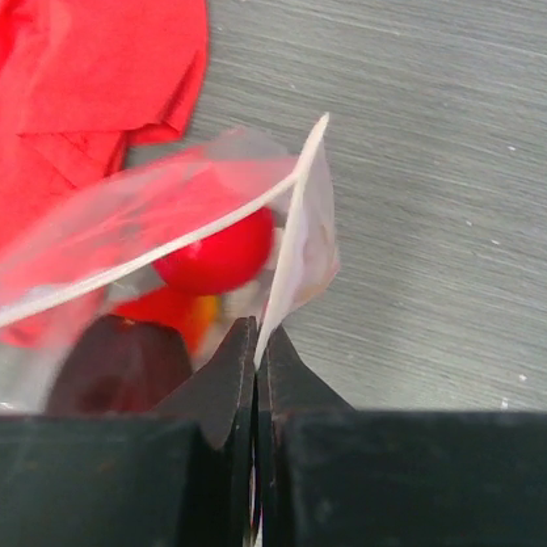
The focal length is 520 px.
Is the fingertip distance to the red fruit at column 221, row 263 shorter than 5 centimeters? Return a boolean.
Answer: False
